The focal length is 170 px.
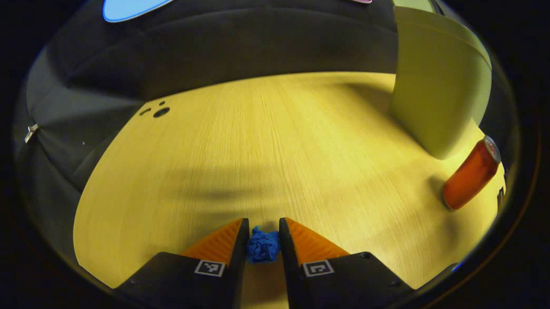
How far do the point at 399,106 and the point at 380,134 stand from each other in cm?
10.0

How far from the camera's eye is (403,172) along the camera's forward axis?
0.20m

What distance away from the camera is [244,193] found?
195mm

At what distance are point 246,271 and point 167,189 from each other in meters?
0.16

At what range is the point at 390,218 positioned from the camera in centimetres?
15.4

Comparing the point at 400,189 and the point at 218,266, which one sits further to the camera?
the point at 400,189

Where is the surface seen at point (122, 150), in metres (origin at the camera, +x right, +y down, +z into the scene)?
(-0.346, -0.004, 0.267)

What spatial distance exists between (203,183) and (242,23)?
0.41 metres

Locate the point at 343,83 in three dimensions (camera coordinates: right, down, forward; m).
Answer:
(0.198, -0.225, 0.412)

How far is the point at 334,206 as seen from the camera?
176mm

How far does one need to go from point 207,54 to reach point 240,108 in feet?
0.70

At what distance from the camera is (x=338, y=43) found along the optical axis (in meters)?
0.36

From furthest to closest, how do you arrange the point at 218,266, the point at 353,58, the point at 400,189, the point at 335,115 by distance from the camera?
the point at 353,58 > the point at 335,115 > the point at 400,189 > the point at 218,266

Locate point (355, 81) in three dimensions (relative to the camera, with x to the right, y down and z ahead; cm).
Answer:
(24.6, -24.1, 42.0)

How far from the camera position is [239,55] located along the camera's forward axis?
370 mm

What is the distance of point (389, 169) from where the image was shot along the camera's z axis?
0.20 meters

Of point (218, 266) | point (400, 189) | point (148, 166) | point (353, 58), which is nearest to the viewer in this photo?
point (218, 266)

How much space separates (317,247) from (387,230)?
0.12m

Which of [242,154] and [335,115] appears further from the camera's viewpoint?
[335,115]

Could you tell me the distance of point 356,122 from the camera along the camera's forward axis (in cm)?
28.6

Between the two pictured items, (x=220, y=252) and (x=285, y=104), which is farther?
(x=285, y=104)

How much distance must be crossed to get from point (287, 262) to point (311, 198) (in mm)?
109

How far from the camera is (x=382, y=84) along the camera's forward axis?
0.41 meters
